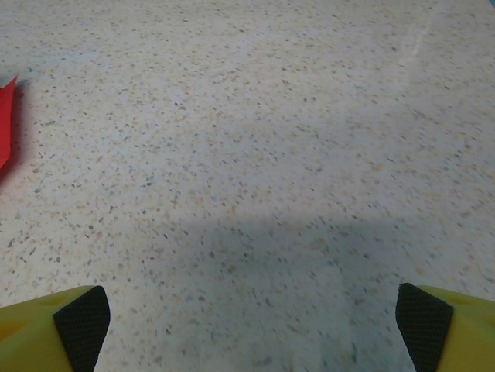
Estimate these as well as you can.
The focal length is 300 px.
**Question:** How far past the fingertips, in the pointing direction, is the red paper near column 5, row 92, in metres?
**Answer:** 0.179

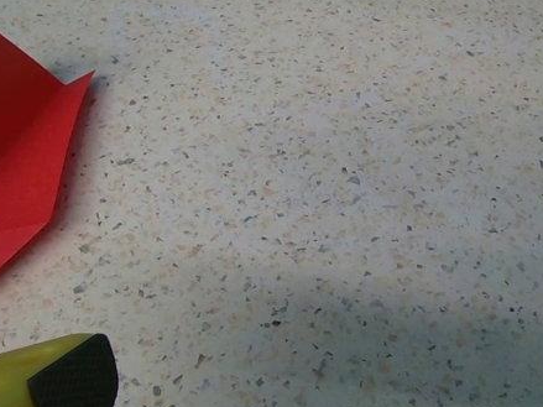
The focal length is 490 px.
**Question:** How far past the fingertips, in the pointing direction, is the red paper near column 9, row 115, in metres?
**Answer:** 0.134

